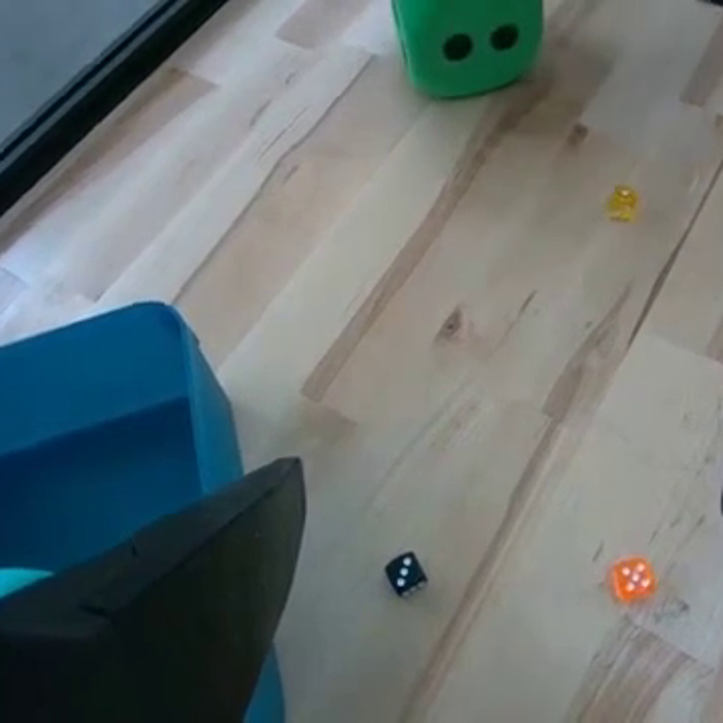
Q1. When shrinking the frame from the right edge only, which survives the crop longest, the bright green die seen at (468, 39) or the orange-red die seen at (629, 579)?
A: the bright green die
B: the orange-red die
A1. A: the bright green die

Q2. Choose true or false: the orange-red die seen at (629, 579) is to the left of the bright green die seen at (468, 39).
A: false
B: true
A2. A: false

